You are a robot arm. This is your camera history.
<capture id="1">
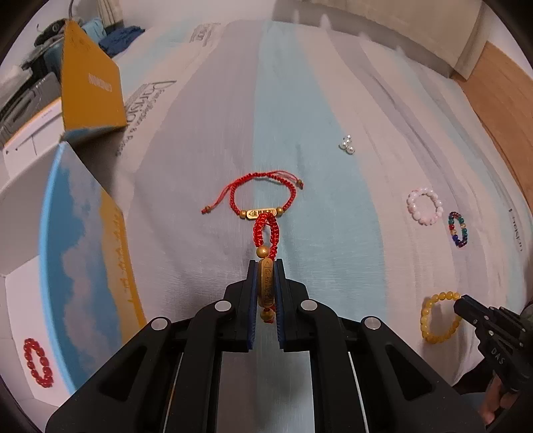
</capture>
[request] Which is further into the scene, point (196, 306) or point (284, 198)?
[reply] Point (284, 198)
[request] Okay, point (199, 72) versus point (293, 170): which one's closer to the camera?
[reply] Point (293, 170)
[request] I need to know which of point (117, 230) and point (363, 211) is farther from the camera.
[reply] Point (363, 211)
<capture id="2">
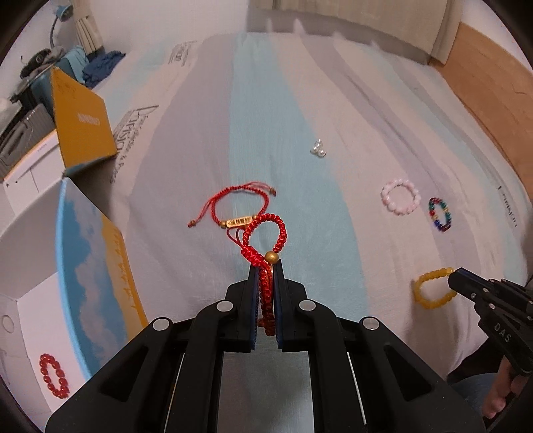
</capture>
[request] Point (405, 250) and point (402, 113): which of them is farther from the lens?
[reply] Point (402, 113)
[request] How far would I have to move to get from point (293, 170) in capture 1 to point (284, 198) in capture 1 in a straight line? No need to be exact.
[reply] Approx. 44 millimetres
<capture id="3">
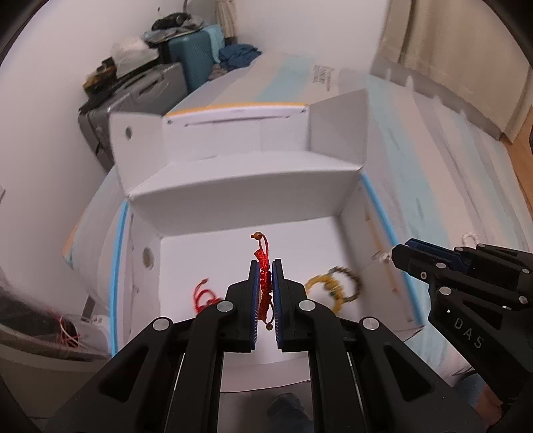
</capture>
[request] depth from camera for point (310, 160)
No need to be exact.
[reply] Approx. 328 millimetres
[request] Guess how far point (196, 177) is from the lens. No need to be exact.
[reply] Approx. 253 millimetres
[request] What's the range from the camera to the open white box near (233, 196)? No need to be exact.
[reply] Approx. 278 millimetres
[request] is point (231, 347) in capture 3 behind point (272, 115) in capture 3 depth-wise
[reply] No
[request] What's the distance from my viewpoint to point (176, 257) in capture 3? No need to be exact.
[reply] Approx. 317 millimetres
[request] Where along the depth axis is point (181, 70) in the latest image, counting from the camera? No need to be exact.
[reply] Approx. 665 millimetres
